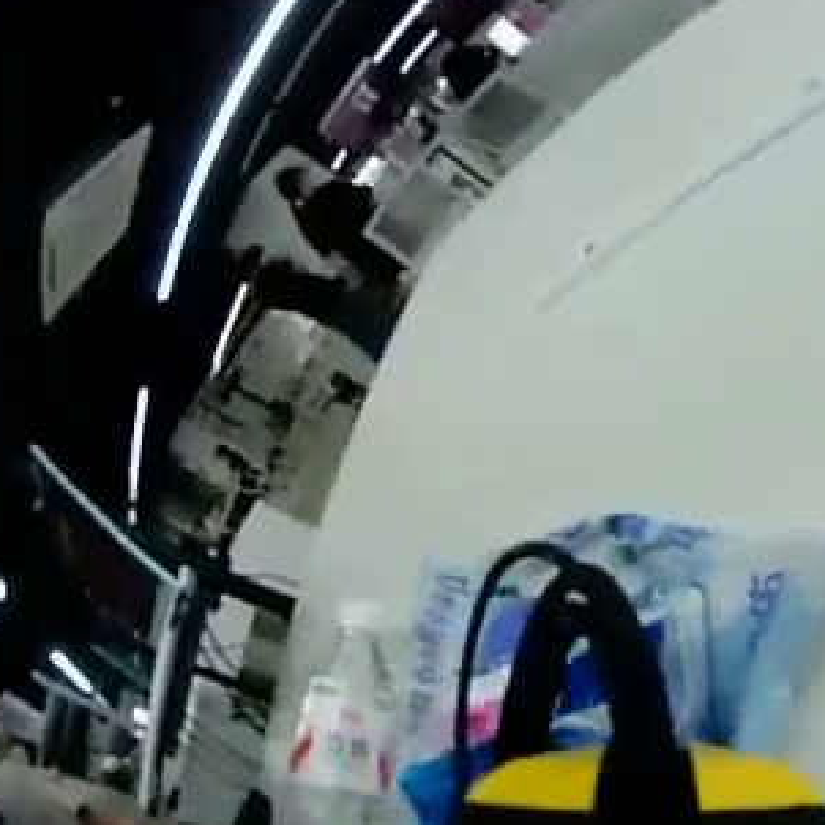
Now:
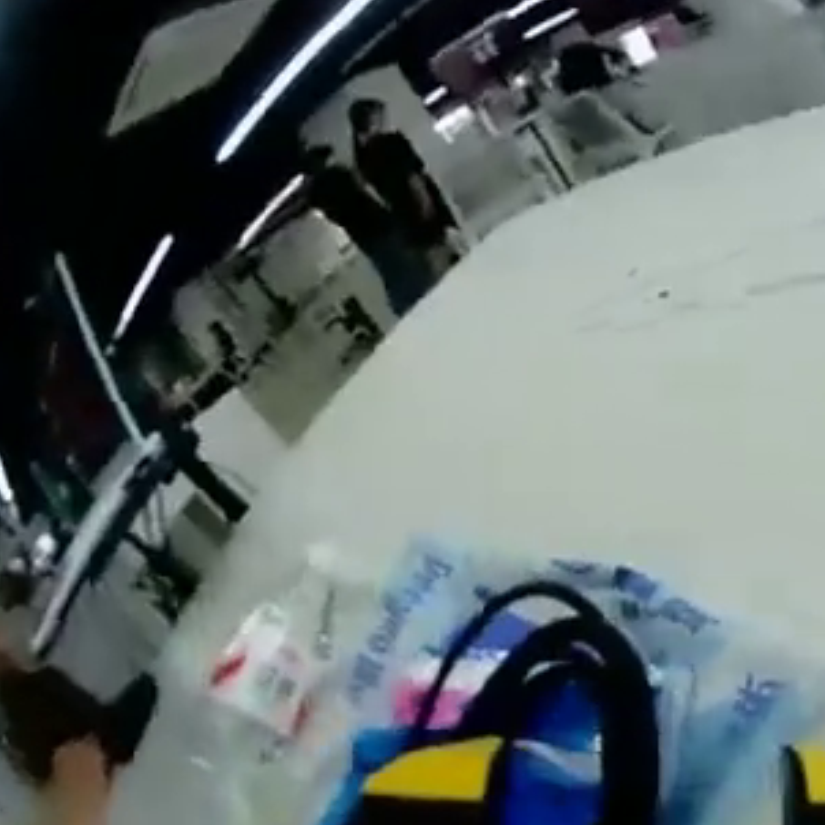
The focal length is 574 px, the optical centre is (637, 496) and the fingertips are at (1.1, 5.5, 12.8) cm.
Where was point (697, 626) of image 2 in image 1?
[691, 544]
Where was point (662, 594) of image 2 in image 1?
[654, 526]
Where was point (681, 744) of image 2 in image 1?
[707, 669]
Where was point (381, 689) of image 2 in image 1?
[432, 716]
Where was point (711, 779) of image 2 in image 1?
[741, 696]
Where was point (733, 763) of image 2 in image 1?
[753, 675]
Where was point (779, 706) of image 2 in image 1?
[785, 601]
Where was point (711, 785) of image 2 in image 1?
[742, 702]
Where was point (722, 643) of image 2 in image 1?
[716, 554]
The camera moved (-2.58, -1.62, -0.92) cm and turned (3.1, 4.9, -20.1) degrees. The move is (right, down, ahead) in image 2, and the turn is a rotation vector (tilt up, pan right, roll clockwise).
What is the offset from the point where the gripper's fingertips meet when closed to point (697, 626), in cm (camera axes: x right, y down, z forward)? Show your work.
In image 1: (691, 544)
Lens distortion: small
Corrected for the turn = (691, 544) rotated by (-3.1, -4.9, 20.1) degrees = (618, 582)
Parallax in x = 618 - 697 = -79 px
Pixels from centre = 618 - 637 = -19 px
Depth = (focal length * move right - pixels from centre * move ahead) / parallax = (574 * (-2.58) - (-19) * (-0.92)) / (-79) = (-1480.92 - 17.48) / (-79) = -1498.4 / (-79) = 19.0 cm
Right of the camera = (x - centre x) * depth / focal length = (697 - 637) * 19.0 / 574 = 2.0 cm
Down from the camera = (y - centre y) * depth / focal length = (626 - 496) * 19.0 / 574 = 4.3 cm
From the fingertips = (right, down, depth) - fingertips = (2.0, 4.3, 19.0) - (1.1, 5.5, 12.8) = (0.9, -1.2, 6.2) cm
Between the fingers? no
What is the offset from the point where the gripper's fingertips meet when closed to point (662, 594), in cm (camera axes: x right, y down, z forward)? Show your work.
In image 1: (654, 526)
Lens distortion: small
Corrected for the turn = (654, 526) rotated by (-3.1, -4.9, 20.1) degrees = (589, 552)
Parallax in x = 589 - 662 = -73 px
Pixels from centre = 589 - 637 = -48 px
Depth = (focal length * move right - pixels from centre * move ahead) / parallax = (574 * (-2.58) - (-48) * (-0.92)) / (-73) = (-1480.92 - 44.16) / (-73) = -1525.08 / (-73) = 20.9 cm
Right of the camera = (x - centre x) * depth / focal length = (662 - 637) * 20.9 / 574 = 0.9 cm
Down from the camera = (y - centre y) * depth / focal length = (594 - 496) * 20.9 / 574 = 3.6 cm
From the fingertips = (right, down, depth) - fingertips = (0.9, 3.6, 20.9) - (1.1, 5.5, 12.8) = (-0.2, -1.9, 8.1) cm
Between the fingers? no
